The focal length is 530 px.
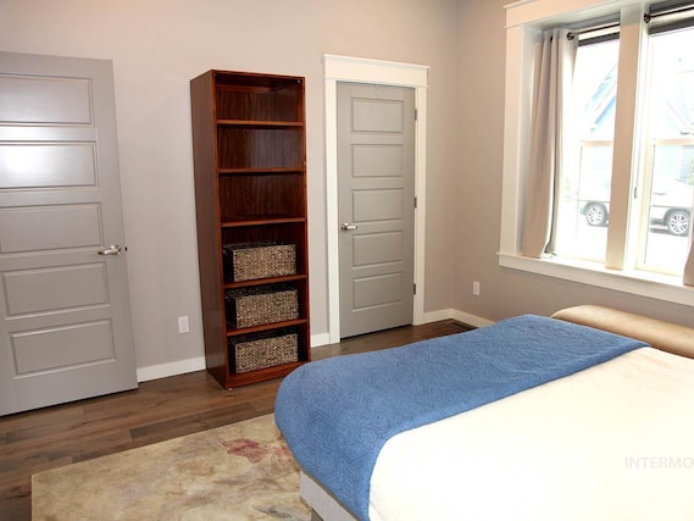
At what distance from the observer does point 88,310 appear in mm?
3371

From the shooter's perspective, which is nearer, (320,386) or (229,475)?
(320,386)

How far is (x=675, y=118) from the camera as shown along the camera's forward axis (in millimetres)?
3355

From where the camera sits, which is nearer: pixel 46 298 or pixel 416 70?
pixel 46 298

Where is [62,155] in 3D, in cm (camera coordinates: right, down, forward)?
(-166, -62, 317)

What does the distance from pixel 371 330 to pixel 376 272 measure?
0.51 meters

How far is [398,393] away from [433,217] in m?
3.13

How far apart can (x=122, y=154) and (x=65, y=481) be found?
197 cm

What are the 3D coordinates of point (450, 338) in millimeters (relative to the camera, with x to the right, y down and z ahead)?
(491, 369, 2503)

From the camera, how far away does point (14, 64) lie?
2.99 m

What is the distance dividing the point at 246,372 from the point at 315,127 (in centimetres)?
192

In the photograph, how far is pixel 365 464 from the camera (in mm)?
1613

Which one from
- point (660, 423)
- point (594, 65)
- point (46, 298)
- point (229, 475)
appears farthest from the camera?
point (594, 65)

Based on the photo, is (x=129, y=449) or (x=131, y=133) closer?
(x=129, y=449)

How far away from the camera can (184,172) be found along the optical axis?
12.1ft

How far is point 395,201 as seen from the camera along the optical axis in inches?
182

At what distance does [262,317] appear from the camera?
3727mm

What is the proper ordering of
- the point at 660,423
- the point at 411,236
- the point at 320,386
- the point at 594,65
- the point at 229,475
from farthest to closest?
the point at 411,236 → the point at 594,65 → the point at 229,475 → the point at 320,386 → the point at 660,423

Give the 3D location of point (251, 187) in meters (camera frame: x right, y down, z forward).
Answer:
(-0.70, -0.54, 3.94)

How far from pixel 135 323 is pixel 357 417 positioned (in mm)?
2409

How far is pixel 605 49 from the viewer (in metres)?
3.75

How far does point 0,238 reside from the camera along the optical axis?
10.2 feet

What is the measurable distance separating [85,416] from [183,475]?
39.2 inches
